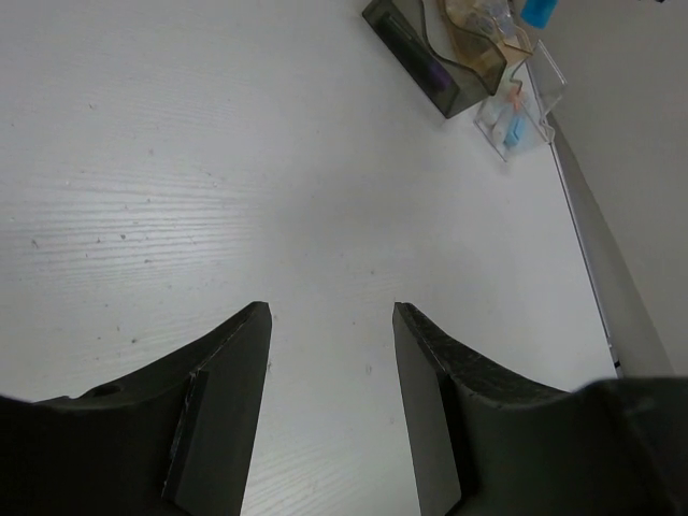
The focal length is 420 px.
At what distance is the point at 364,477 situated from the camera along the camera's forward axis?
314 mm

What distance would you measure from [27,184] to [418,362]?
0.24m

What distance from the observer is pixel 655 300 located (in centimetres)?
65.4

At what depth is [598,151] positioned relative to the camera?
2.274 feet

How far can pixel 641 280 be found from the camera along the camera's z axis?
0.67 meters

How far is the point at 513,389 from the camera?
0.07 m

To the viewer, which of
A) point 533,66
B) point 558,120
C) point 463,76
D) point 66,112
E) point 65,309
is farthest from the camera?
point 558,120

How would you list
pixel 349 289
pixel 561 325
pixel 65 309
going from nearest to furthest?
pixel 65 309 < pixel 349 289 < pixel 561 325

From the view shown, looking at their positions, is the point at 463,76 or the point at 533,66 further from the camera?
the point at 533,66

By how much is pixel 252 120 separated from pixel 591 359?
548 mm

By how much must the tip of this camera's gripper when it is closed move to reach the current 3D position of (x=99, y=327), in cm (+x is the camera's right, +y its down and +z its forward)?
(-13.2, 1.9, 8.3)

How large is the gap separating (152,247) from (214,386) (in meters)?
0.20

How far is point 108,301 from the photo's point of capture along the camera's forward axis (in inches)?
9.35

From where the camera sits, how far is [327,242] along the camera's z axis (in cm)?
34.5

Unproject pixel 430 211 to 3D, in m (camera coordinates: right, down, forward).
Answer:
(0.087, -0.055, 0.438)

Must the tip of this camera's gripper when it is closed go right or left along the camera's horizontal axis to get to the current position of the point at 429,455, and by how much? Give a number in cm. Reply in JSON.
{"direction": "right", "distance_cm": 2.3}

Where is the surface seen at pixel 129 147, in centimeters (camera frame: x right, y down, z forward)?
(-13.8, -7.4, 26.5)

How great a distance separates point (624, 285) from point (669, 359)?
0.420 ft

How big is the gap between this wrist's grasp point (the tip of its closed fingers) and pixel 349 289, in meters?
0.20

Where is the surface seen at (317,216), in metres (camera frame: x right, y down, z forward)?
(-0.024, -0.039, 0.345)

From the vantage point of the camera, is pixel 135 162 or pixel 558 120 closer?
pixel 135 162

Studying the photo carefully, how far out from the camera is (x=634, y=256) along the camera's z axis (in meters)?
0.67

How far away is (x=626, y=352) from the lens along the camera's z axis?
68.5 cm

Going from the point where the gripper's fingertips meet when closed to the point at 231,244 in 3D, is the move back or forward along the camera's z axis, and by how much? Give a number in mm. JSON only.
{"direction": "forward", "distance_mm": 143}

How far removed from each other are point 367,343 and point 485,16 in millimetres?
436

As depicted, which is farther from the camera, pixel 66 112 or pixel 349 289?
pixel 349 289

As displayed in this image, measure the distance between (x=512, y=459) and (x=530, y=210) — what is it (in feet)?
1.91
